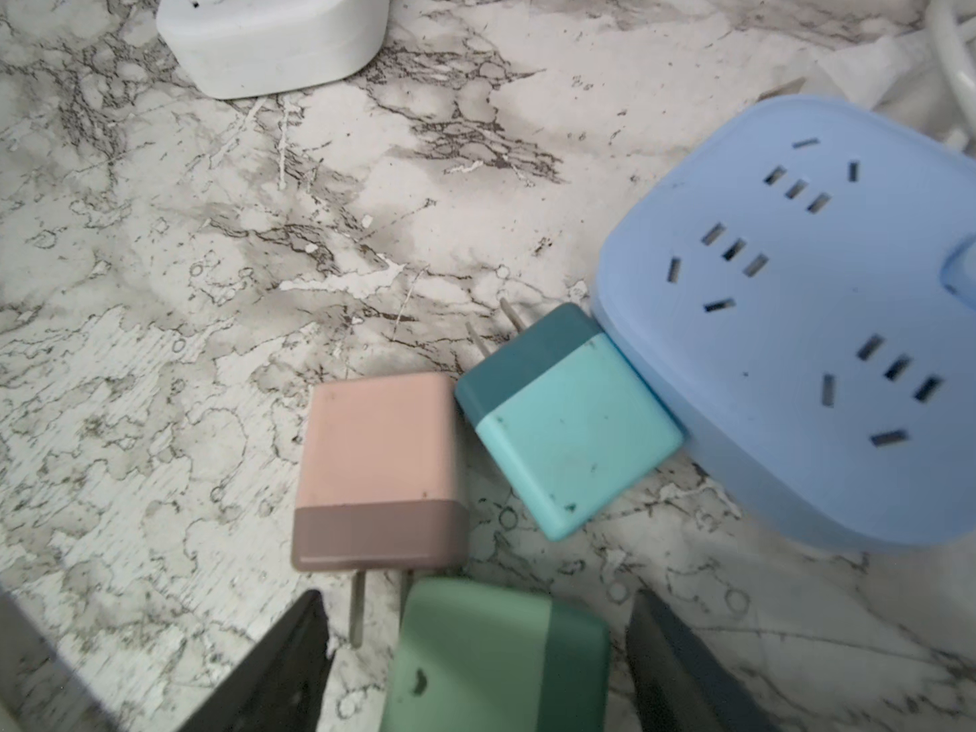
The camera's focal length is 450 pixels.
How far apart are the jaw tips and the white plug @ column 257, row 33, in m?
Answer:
0.219
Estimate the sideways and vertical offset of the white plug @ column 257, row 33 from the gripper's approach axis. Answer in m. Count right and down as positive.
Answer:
-0.090, -0.116
